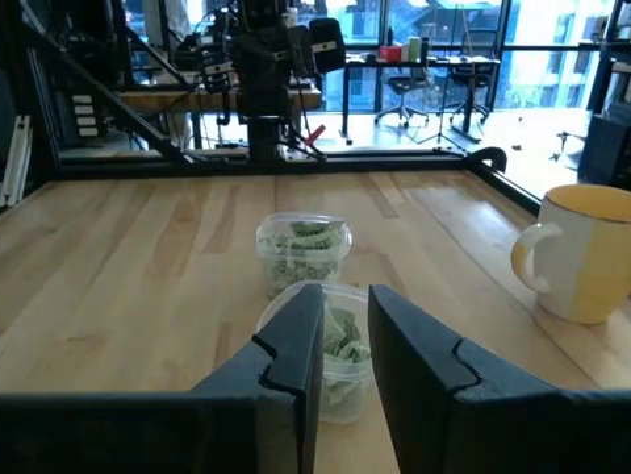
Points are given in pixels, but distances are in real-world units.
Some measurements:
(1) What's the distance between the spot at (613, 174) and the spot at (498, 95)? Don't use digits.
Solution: Two hundred centimetres.
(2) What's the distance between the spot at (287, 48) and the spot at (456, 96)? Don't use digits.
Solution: Four hundred fifty centimetres.
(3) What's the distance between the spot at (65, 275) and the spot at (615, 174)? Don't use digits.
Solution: Three hundred fifty-eight centimetres.
